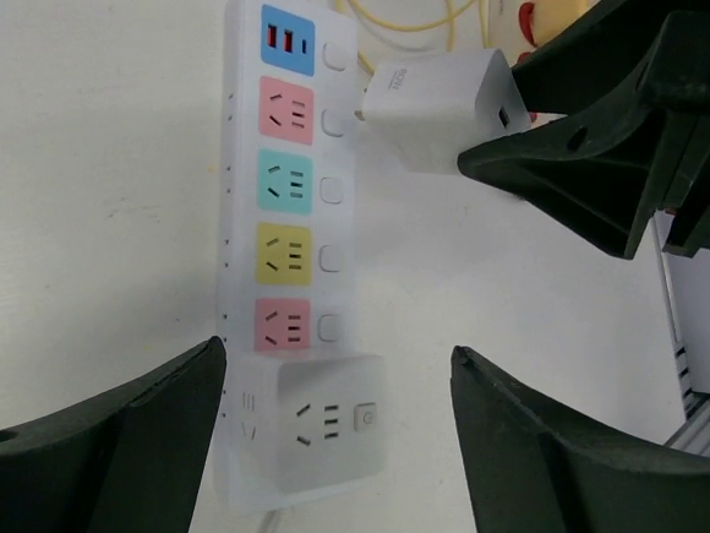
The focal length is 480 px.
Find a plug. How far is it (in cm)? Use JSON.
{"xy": [432, 107], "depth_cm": 18.7}
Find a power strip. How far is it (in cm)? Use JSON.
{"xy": [299, 428], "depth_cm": 21.3}
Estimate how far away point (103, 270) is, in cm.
25.0
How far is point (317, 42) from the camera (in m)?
0.289
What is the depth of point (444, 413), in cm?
37.8
